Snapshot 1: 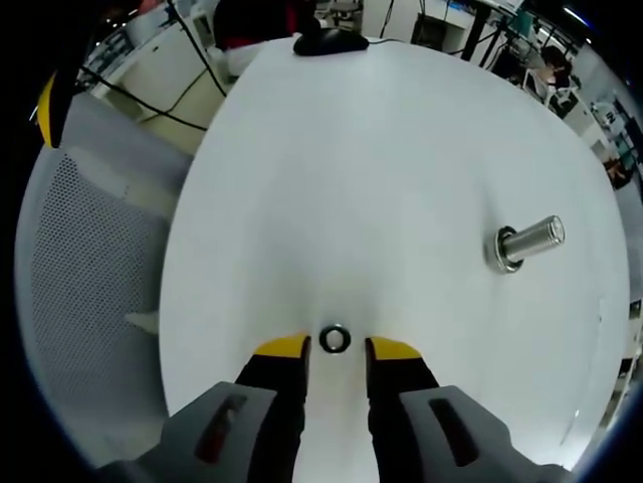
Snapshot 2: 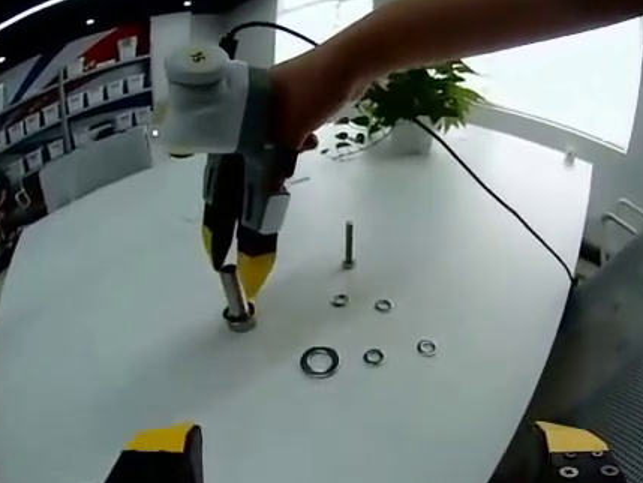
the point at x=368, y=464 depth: 17.7 centimetres
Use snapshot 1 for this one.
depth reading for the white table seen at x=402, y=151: 15.5 centimetres
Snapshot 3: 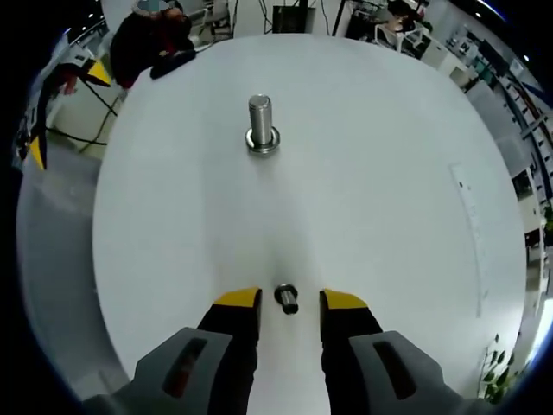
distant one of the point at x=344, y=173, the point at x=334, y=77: the point at x=334, y=77
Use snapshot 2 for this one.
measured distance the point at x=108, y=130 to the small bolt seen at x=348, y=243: 462.6 centimetres
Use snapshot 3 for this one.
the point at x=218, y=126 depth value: 20.0 centimetres
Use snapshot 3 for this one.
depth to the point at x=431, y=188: 19.2 centimetres
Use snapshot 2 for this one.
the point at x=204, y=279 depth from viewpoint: 38.0 centimetres
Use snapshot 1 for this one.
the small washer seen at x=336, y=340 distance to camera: 12.1 centimetres
